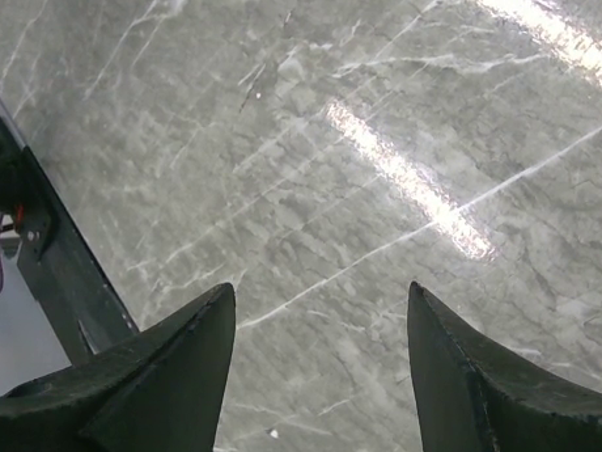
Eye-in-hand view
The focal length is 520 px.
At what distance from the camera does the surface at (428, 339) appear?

Approximately 4.4 in.

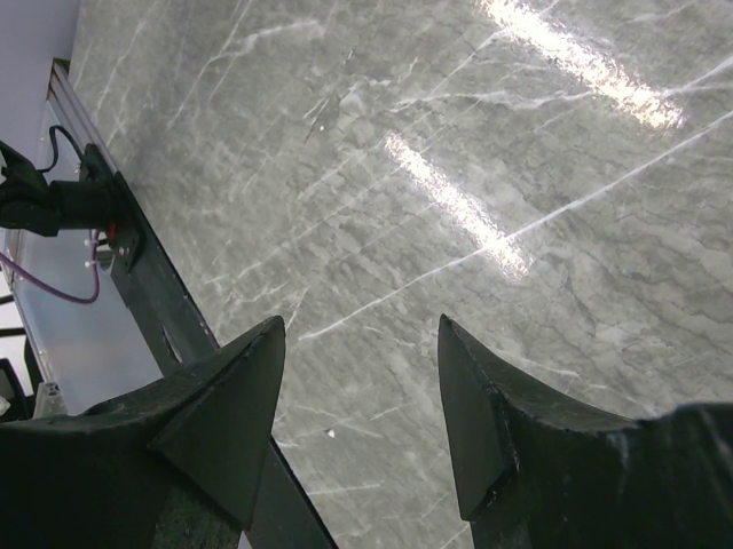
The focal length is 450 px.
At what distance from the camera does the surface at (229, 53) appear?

Approximately 16.2 in.

